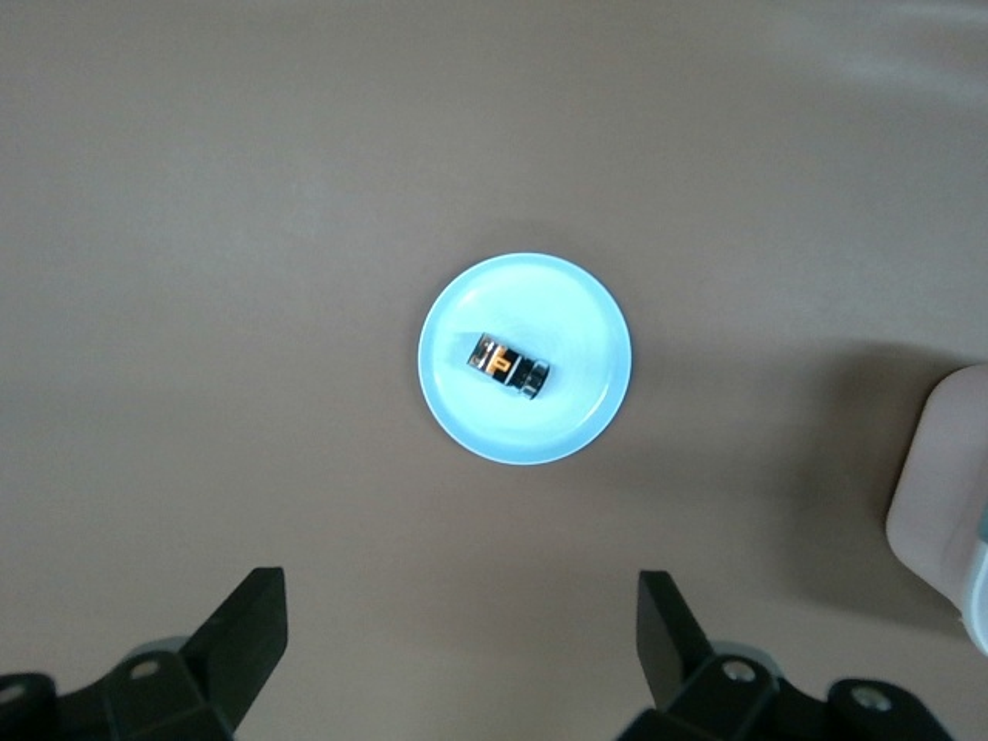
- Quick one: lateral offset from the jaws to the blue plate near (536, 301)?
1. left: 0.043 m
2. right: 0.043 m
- 2
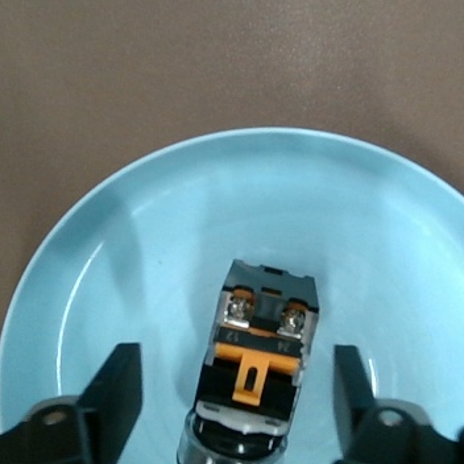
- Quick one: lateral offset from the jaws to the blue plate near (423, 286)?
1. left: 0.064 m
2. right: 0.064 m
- 2
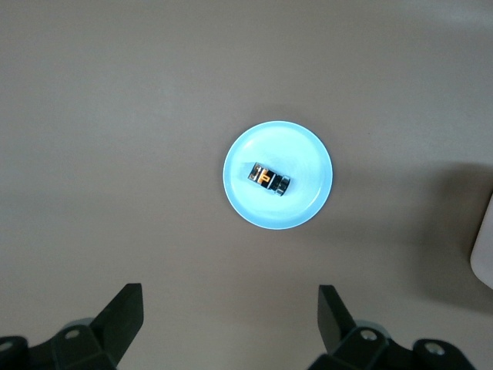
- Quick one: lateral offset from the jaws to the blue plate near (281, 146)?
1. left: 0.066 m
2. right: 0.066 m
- 2
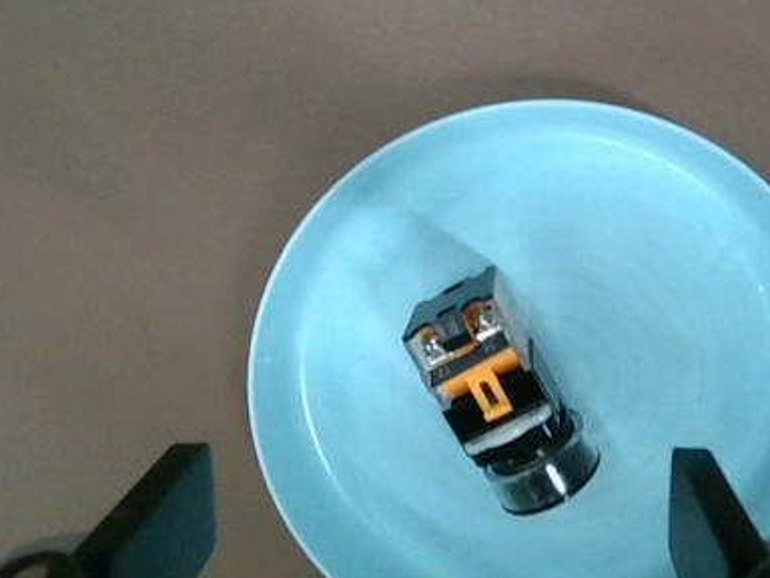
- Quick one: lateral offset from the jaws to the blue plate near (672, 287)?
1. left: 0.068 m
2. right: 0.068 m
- 2
